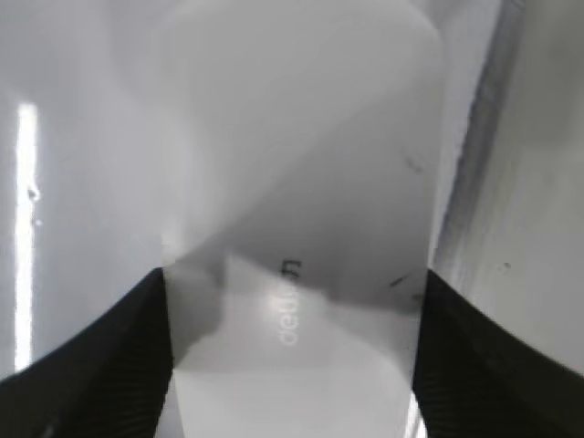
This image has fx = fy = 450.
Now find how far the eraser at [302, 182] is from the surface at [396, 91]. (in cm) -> 2.7
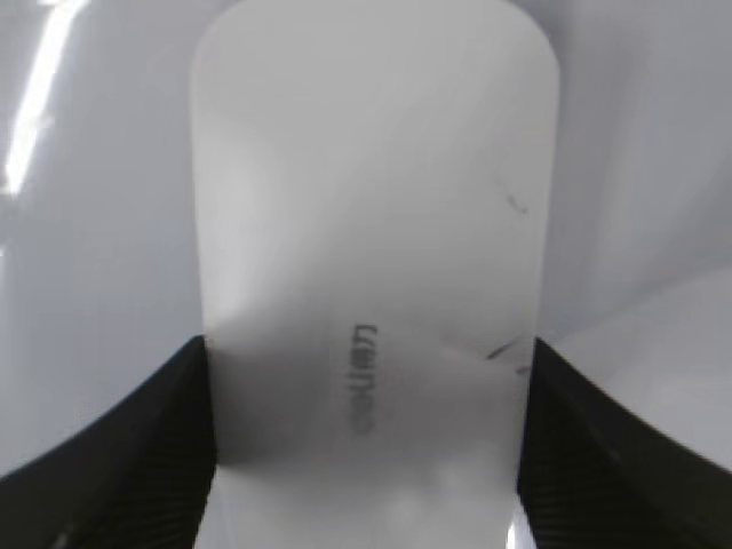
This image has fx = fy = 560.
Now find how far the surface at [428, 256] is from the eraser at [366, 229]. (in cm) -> 1.2
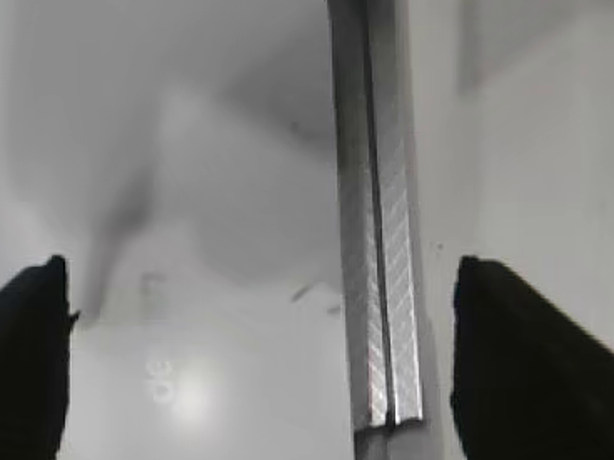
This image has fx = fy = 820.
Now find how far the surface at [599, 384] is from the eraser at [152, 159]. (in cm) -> 7.2
